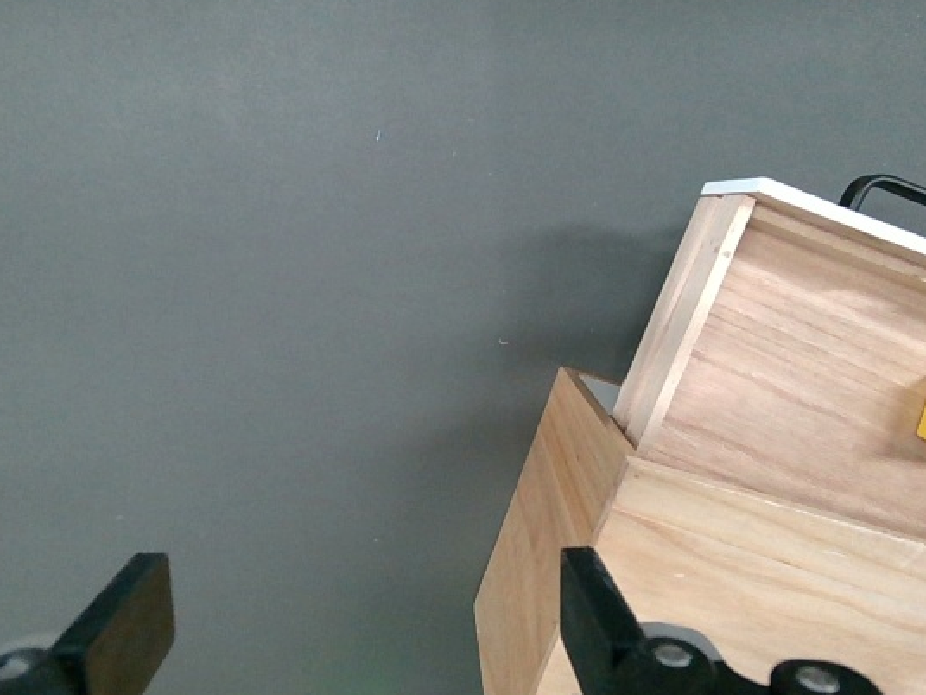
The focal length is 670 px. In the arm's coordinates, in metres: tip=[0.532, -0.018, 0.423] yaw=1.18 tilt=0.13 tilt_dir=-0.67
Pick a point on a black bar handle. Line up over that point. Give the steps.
Black bar handle: pixel (895, 185)
Spot straight below the gripper: (416, 306)
Error right in the picture ≈ 0.311 m
Error up in the picture ≈ 0.095 m
Picture right, in the arm's axes = (cos(yaw), sin(yaw)) = (cos(1.18), sin(1.18)) = (0.381, 0.925)
Picture up, in the arm's axes = (-sin(yaw), cos(yaw)) = (-0.925, 0.381)
Move = error right × picture right + error up × picture up = 0.311 × (0.381, 0.925) + 0.095 × (-0.925, 0.381) = (0.031, 0.324) m
Goal = tip + move = (0.532, -0.018) + (0.031, 0.324) = (0.563, 0.306) m
Distance to move = √(0.031² + 0.324²) = 0.325 m
Lined up before moving (within 0.02 m)? 0.325 ≥ 0.02, so no
